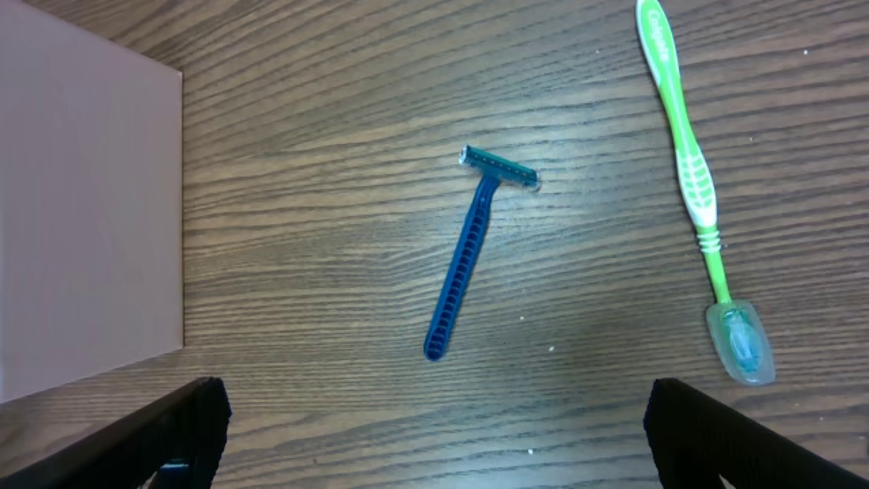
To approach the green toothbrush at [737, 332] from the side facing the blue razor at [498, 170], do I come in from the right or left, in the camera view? left
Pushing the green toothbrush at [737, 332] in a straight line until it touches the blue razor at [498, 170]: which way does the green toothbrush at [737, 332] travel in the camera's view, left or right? left
